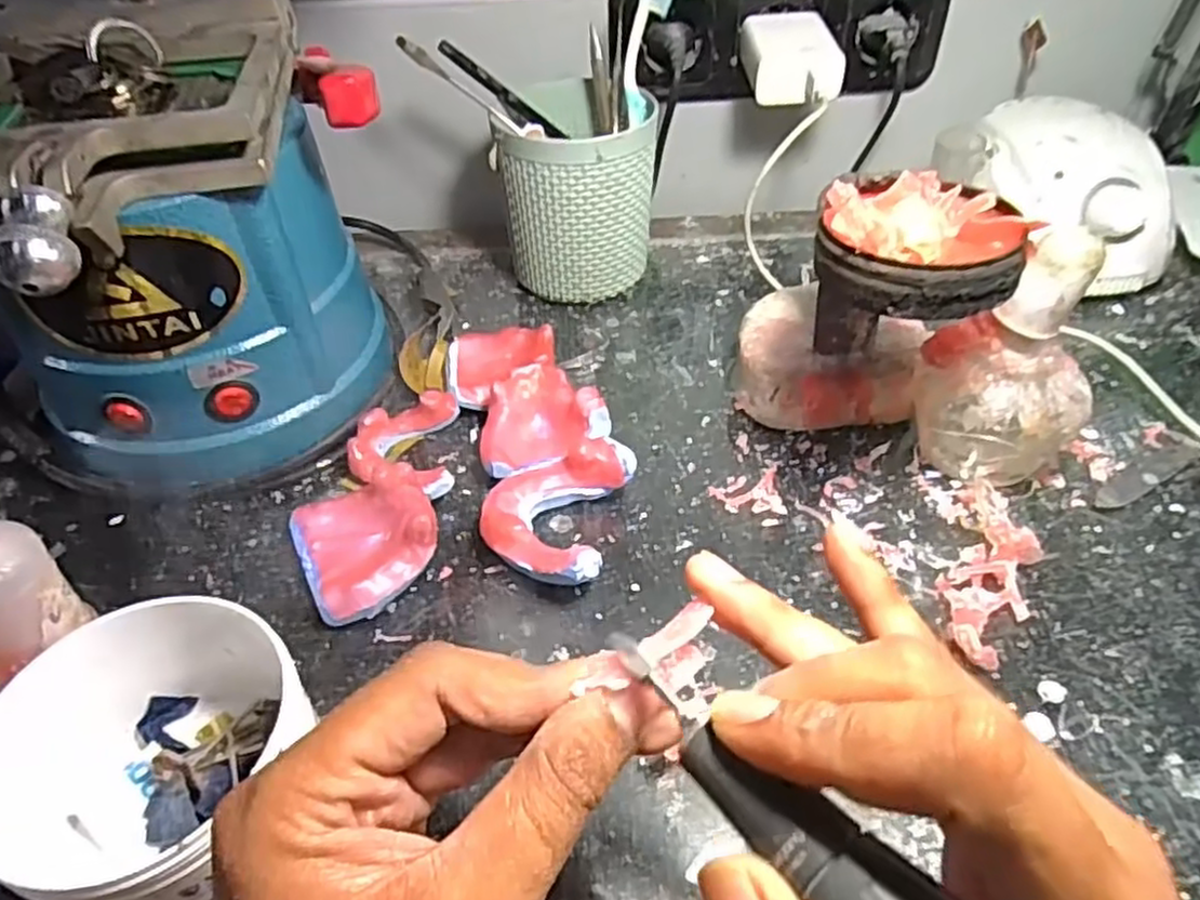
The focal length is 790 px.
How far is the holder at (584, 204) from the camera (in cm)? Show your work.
Edges: (573, 77), (573, 303)
Physical span ≈ 14.1 cm
Span in the image = 303 - 77 = 226 px
Distance from the camera = focal length × physical span / span in the image = 790 × 14.1 / 226 = 49.3 cm
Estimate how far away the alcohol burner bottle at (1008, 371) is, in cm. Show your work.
Edges: (1046, 229), (1044, 469)
Physical span ≈ 10.7 cm
Span in the image = √((1046 - 1044)² + (469 - 229)²) = 240 px
Distance from the camera = focal length × physical span / span in the image = 790 × 10.7 / 240 = 35.2 cm
